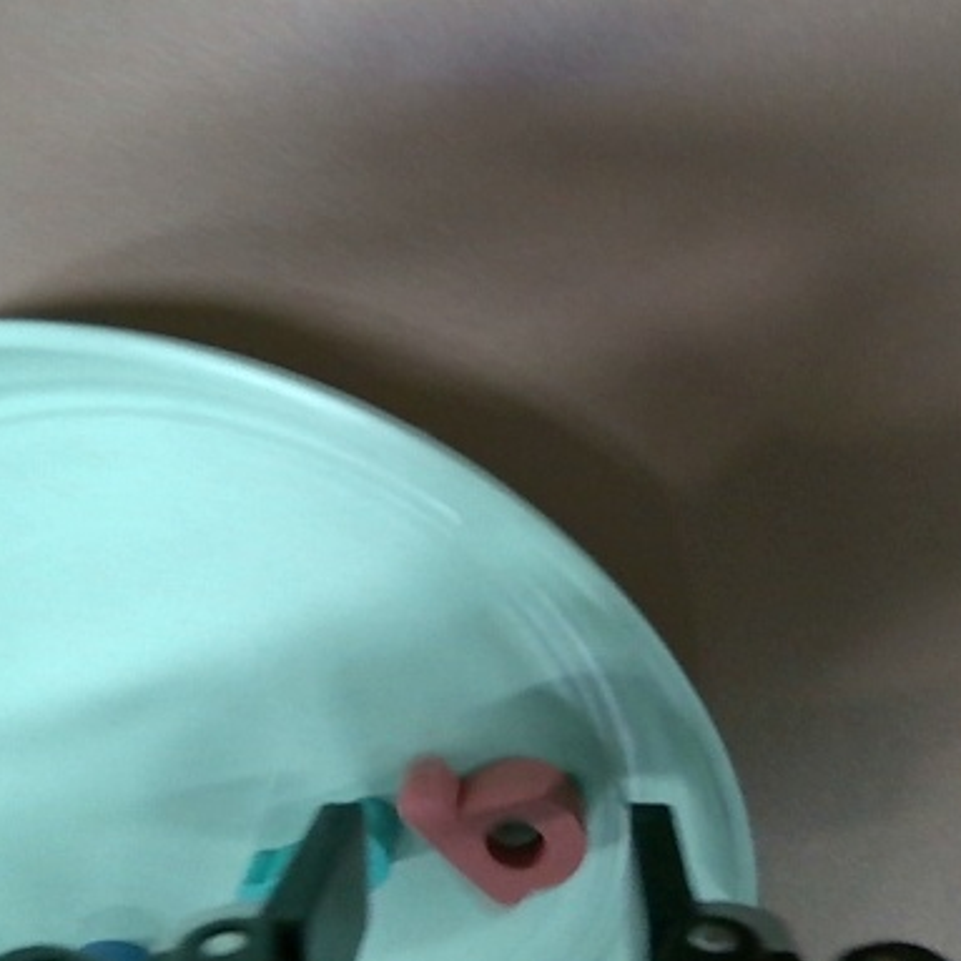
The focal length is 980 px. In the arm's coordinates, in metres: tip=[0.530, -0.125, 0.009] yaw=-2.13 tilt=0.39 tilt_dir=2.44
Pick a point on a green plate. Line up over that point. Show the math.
Green plate: at (46, 578)
Spot straight below the gripper: (495, 839)
Gap right in the picture ~ -0.072 m
Gap up in the picture ~ 0.046 m
Picture right, in the arm's axes = (cos(yaw), sin(yaw)) = (cos(-2.13), sin(-2.13)) = (-0.531, -0.848)
Picture up, in the arm's axes = (-sin(yaw), cos(yaw)) = (0.848, -0.531)
Move = gap right * picture right + gap up * picture up = -0.072 * (-0.531, -0.848) + 0.046 * (0.848, -0.531) = (0.077, 0.037) m
Goal = tip + move = (0.530, -0.125) + (0.077, 0.037) = (0.607, -0.088) m
Length of the move = sqrt(0.077**2 + 0.037**2) = 0.085 m
Lined up before moving (within 0.02 m)? 0.085 >= 0.02, so no
